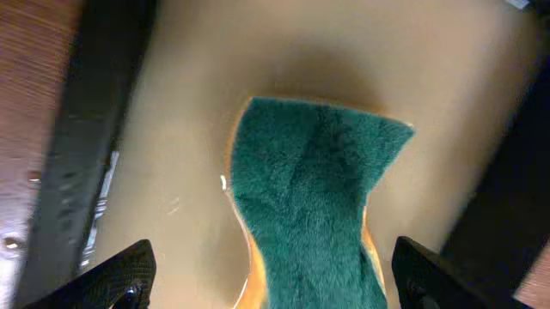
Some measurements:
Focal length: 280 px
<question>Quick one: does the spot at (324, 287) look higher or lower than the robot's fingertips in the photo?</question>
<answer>lower</answer>
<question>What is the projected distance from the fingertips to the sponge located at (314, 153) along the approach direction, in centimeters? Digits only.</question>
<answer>3.0</answer>
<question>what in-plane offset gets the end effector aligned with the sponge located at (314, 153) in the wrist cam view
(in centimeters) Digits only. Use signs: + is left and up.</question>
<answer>(-1.6, +2.4)</answer>
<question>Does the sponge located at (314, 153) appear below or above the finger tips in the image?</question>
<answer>above</answer>
